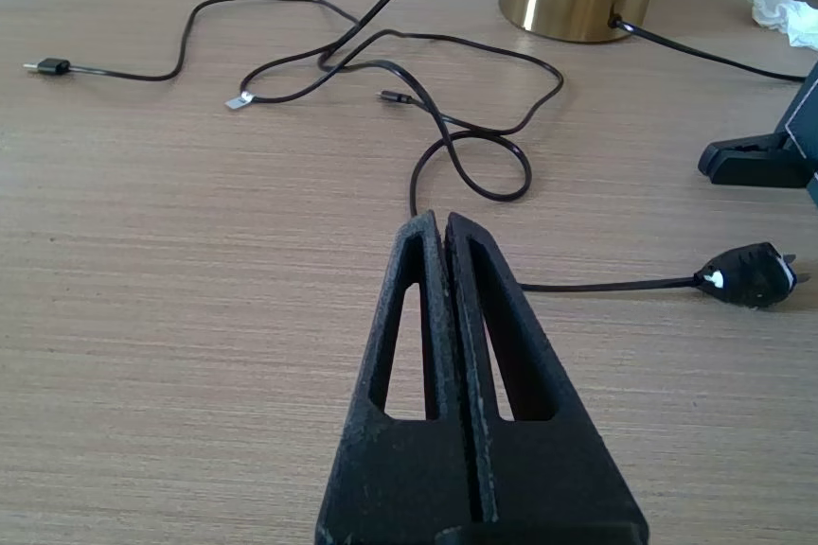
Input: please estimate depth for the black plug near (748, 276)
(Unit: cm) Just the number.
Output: 30.6
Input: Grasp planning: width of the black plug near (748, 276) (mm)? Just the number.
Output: 31
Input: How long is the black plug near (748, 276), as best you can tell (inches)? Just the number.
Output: 2.0
